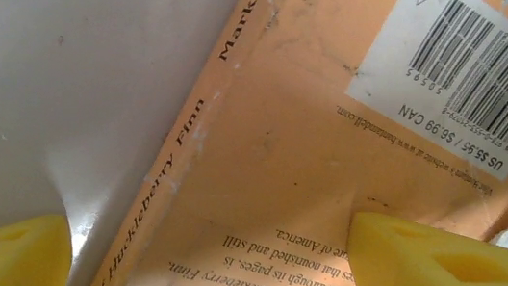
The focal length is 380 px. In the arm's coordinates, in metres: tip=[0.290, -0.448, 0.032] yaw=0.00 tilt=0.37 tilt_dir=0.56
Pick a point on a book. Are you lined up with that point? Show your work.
Book: at (348, 94)
Where the gripper would land: (208, 232)
Error right in the picture ≈ 0.029 m
Error up in the picture ≈ 0.035 m
Picture right, in the arm's axes = (cos(yaw), sin(yaw)) = (cos(0.00), sin(0.00)) = (1.000, 0.000)
Picture up, in the arm's axes = (-sin(yaw), cos(yaw)) = (0.000, 1.000)
Move = error right × picture right + error up × picture up = 0.029 × (1.000, 0.000) + 0.035 × (0.000, 1.000) = (0.029, 0.035) m
Goal = tip + move = (0.290, -0.448) + (0.029, 0.035) = (0.319, -0.413) m
Distance to move = √(0.029² + 0.035²) = 0.045 m
Lined up (within 0.02 m)? 0.045 ≥ 0.02, so no
